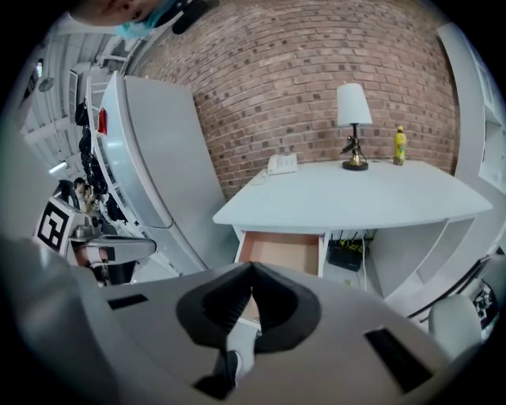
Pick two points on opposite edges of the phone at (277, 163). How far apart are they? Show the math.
Actual size ≈ 17.0 cm
Edges: (267, 165), (297, 162)
Size in the image = √((297 - 267)² + (165 - 162)²) = 30 px
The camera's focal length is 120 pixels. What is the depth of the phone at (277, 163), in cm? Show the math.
Depth = focal length × actual size / size in the image = 120 × 17.0 / 30 = 68.0 cm
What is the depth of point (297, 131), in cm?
65.8
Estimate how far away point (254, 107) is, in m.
0.66
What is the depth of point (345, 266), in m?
0.71
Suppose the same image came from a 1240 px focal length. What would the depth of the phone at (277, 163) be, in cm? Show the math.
Depth = focal length × actual size / size in the image = 1240 × 17.0 / 30 = 702.7 cm
